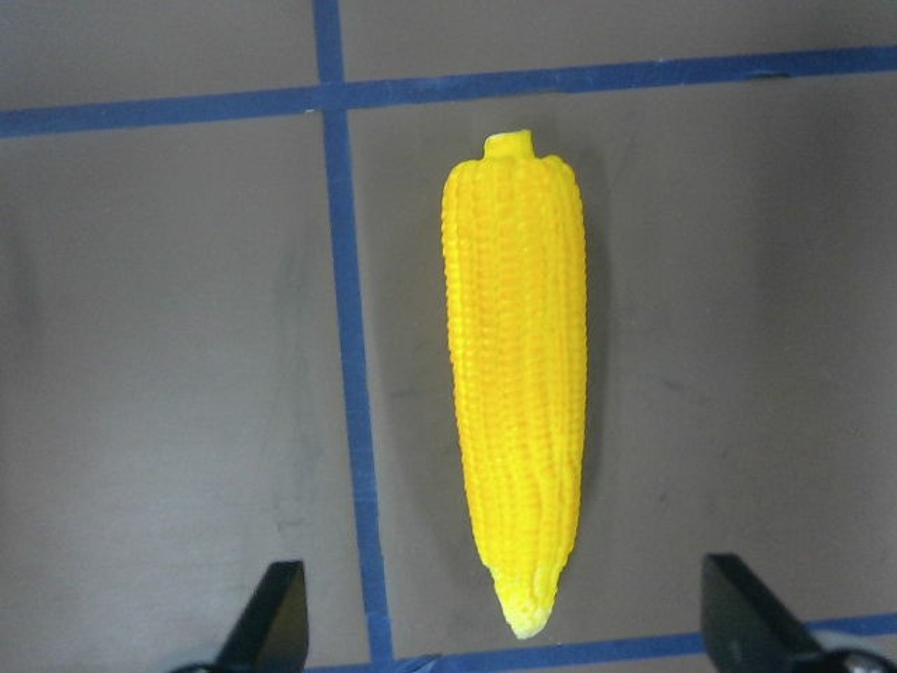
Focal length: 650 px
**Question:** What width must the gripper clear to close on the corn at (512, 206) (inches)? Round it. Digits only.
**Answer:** 2

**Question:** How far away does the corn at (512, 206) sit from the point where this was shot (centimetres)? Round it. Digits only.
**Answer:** 22

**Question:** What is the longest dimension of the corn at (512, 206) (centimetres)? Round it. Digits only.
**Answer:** 19

